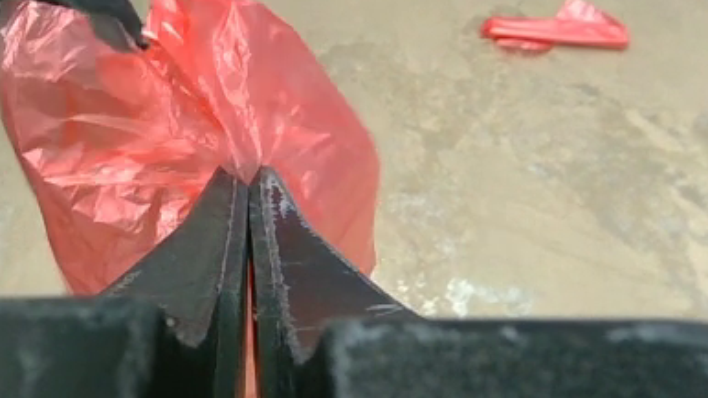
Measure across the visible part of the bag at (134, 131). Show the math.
True size ≈ 7.6 cm
Edge pixels: (12, 141), (354, 115)
Size in the image = √((354 − 12)² + (141 − 115)²) = 343 px
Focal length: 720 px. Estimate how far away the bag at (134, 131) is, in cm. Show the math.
Distance = focal length × true size ÷ size in the image = 720 × 7.6 ÷ 343 = 16.0 cm
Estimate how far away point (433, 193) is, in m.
0.560
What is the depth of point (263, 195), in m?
0.123
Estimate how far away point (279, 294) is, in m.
0.082
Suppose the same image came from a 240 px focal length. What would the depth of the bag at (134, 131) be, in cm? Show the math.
Distance = focal length × true size ÷ size in the image = 240 × 7.6 ÷ 343 = 5.3 cm
